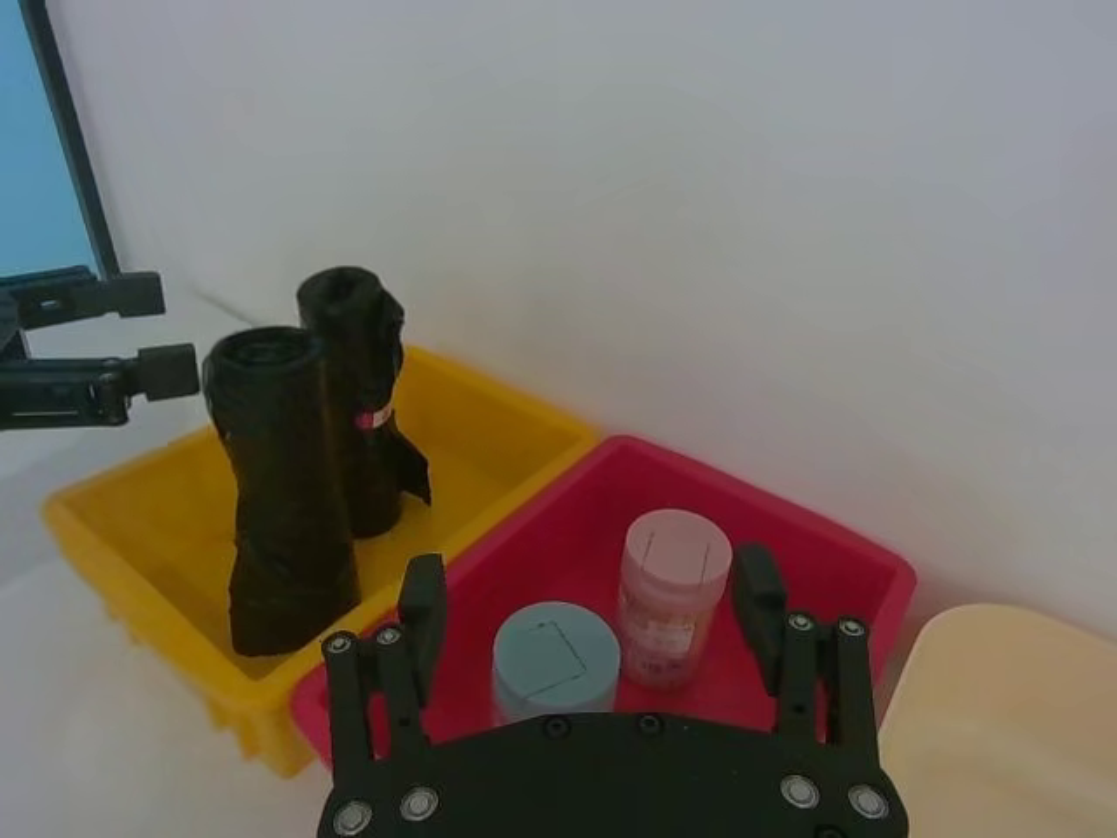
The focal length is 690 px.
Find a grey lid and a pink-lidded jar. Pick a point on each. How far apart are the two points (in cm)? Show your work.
Grey lid: at (555, 653), depth: about 26.2 cm
Pink-lidded jar: at (676, 550), depth: about 31.6 cm
Difference across the image: about 6.2 cm
Depth difference = 31.6 - 26.2 = 5.4 cm
Total distance = sqrt(difference across the image^2 + depth difference^2) = sqrt(6.2^2 + 5.4^2) = 8.2 cm
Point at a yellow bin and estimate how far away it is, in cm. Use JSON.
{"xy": [145, 528], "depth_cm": 37.5}
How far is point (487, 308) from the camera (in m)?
0.462
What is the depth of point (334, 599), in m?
0.342
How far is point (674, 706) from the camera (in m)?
0.340
